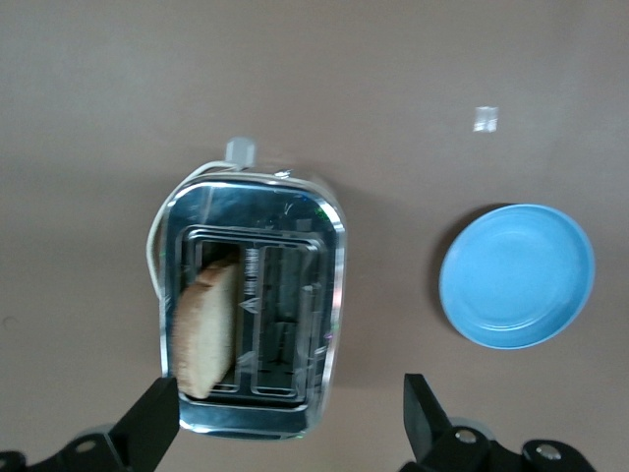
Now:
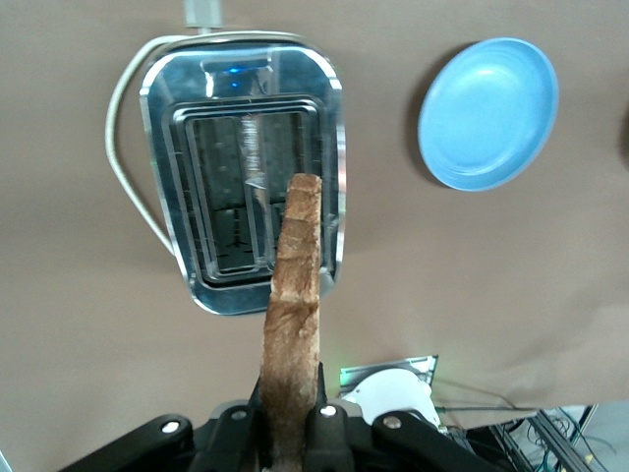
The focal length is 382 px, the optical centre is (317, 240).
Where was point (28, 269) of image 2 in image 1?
[49, 336]
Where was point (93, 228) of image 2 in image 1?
[116, 310]
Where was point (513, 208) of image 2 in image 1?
[546, 377]
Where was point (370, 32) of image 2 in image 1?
[401, 182]
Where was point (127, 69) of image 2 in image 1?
[182, 182]
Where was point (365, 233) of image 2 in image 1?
[375, 370]
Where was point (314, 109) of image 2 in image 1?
[316, 249]
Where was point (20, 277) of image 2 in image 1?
[40, 342]
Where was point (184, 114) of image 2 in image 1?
[196, 234]
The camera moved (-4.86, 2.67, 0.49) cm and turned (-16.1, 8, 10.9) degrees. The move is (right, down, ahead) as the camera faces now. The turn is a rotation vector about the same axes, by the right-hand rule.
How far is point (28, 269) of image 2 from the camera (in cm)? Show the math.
Match in image 1: (49, 336)
Lens distortion: small
Corrected for the turn = (49, 336) rotated by (16.1, -8, -10.9) degrees = (-7, 288)
Parallax in x = -7 - 28 = -35 px
Pixels from centre = -7 - 317 = -324 px
Depth = (focal length * move right - pixels from centre * move ahead) / parallax = (382 * (-4.86) - (-324) * 0.49) / (-35) = (-1856.52 - (-158.76)) / (-35) = -1697.76 / (-35) = 48.5 cm
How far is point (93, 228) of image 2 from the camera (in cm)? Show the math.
Match in image 1: (116, 310)
Lens distortion: small
Corrected for the turn = (116, 310) rotated by (16.1, -8, -10.9) degrees = (57, 248)
Parallax in x = 57 - 93 = -36 px
Pixels from centre = 57 - 317 = -260 px
Depth = (focal length * move right - pixels from centre * move ahead) / parallax = (382 * (-4.86) - (-260) * 0.49) / (-36) = (-1856.52 - (-127.4)) / (-36) = -1729.12 / (-36) = 48.0 cm
